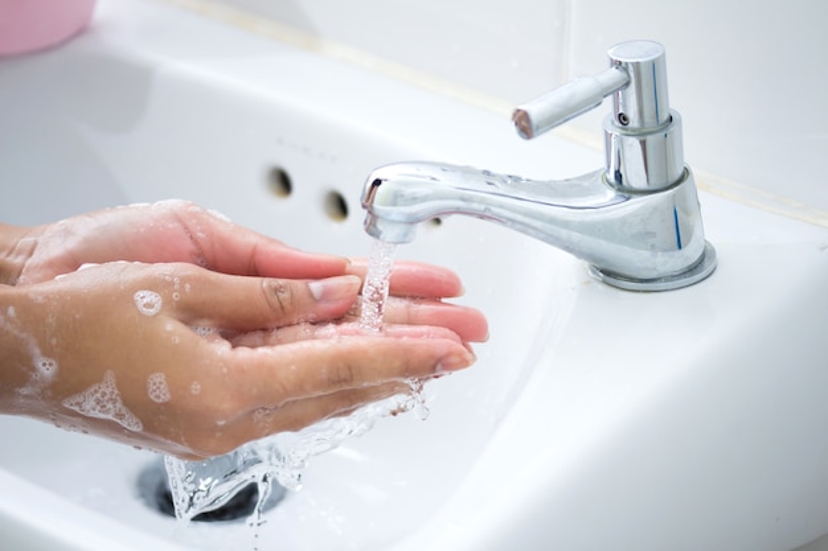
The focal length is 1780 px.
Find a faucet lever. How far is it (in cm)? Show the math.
Location: (568, 102)
Edges: (515, 127), (627, 73)
Size in pixels = sqrt((627 - 515)**2 + (127 - 73)**2) = 124 px
Real size ~ 4.3 cm
Depth = focal length * real size / size in pixels = 1780 * 4.3 / 124 = 61.7 cm
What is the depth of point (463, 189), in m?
0.633
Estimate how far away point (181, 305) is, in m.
0.651
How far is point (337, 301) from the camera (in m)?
0.679
